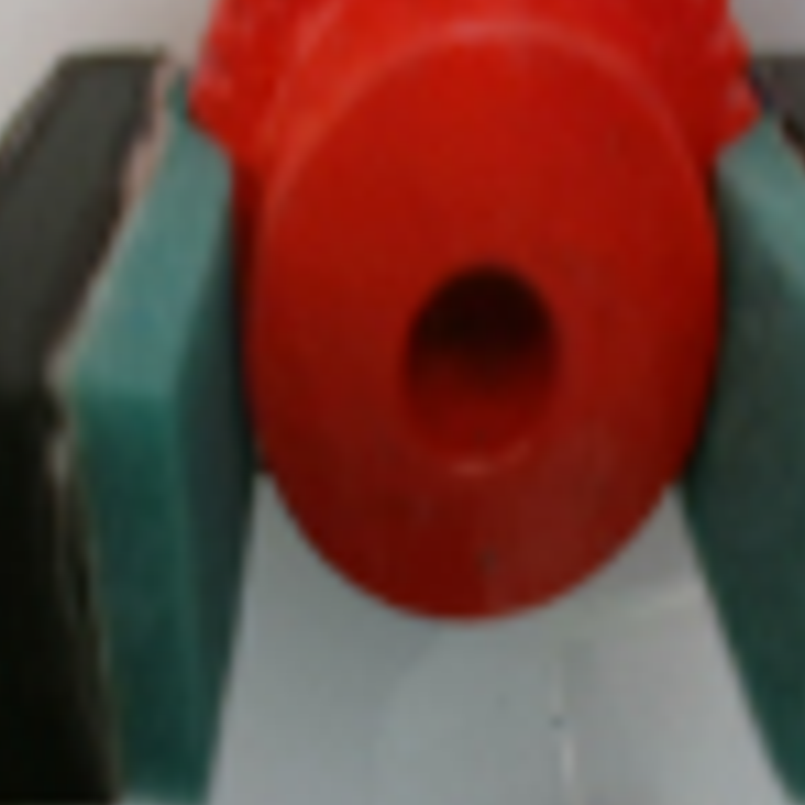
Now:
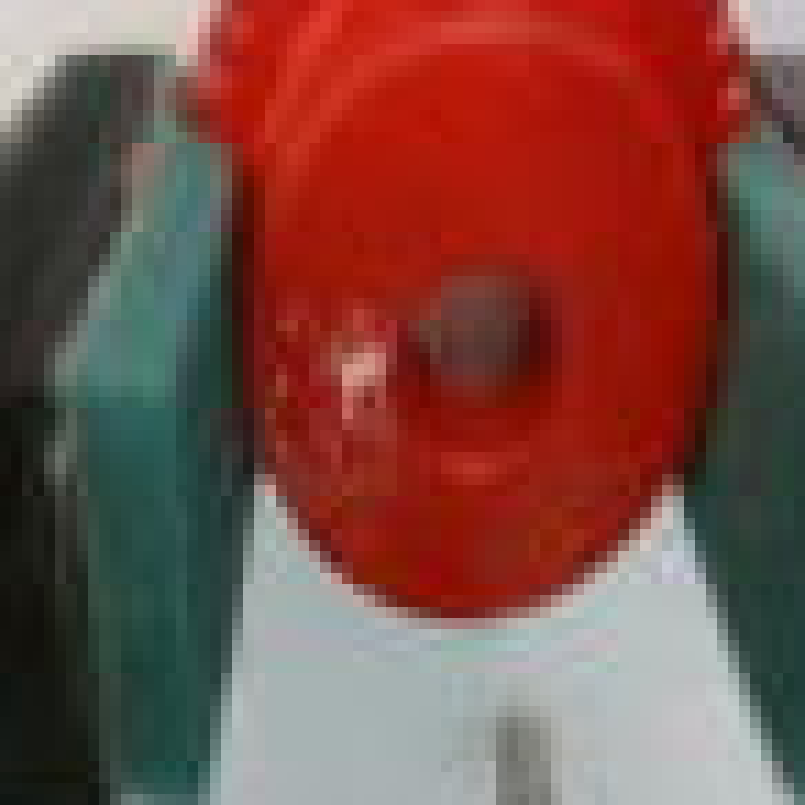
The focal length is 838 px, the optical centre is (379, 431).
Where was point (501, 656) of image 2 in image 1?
[327, 693]
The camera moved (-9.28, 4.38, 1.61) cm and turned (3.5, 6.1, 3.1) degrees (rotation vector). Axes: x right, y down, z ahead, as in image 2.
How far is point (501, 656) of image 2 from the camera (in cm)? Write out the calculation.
In image 1: (327, 693)
Lens distortion: small
Corrected for the turn = (327, 693) rotated by (-3.5, -6.1, -3.1) degrees = (251, 759)
Disparity in x = 251 − 501 = -250 px
Pixels from centre = 251 − 379 = -128 px
Depth = (focal length × move right − pixels from centre × move ahead) ÷ disparity = (838 × (-9.28) − (-128) × 1.61) ÷ (-250) = (-7776.64 − (-206.08)) ÷ (-250) = -7570.56 ÷ (-250) = 30.3 cm
